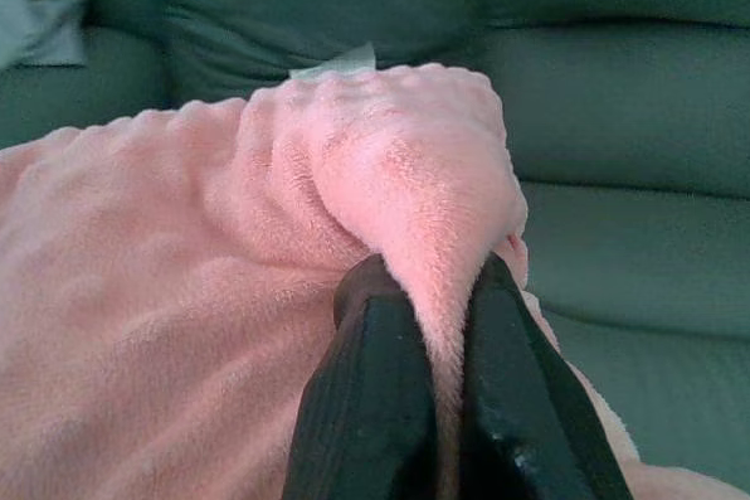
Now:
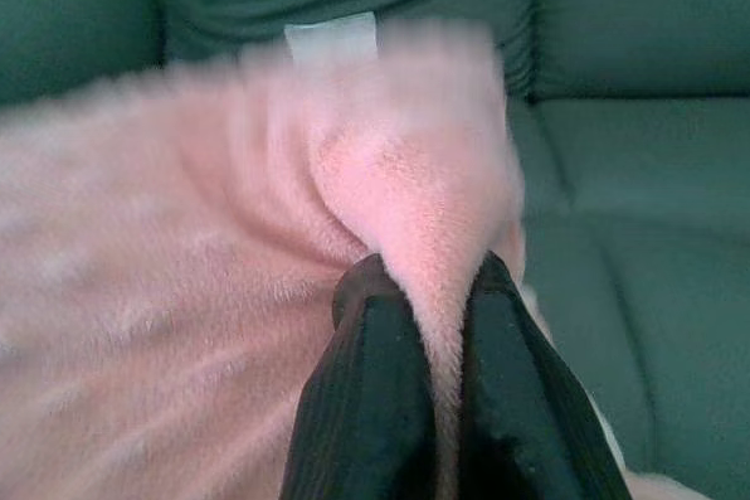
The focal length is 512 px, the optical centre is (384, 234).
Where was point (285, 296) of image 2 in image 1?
moved
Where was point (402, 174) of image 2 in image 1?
moved
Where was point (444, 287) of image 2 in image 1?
moved
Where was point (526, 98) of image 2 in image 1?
hidden
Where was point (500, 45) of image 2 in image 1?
hidden
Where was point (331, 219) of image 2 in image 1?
moved
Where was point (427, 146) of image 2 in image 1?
moved
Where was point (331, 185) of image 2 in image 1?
moved
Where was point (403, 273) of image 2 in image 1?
moved
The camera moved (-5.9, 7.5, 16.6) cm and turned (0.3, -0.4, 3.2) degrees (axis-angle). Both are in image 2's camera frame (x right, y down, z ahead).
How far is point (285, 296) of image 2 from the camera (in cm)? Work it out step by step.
In image 1: it moved, so can't triangulate
Depth ≈ 10.3 cm
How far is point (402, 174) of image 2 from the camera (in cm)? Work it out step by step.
In image 1: it moved, so can't triangulate
Depth ≈ 8.5 cm
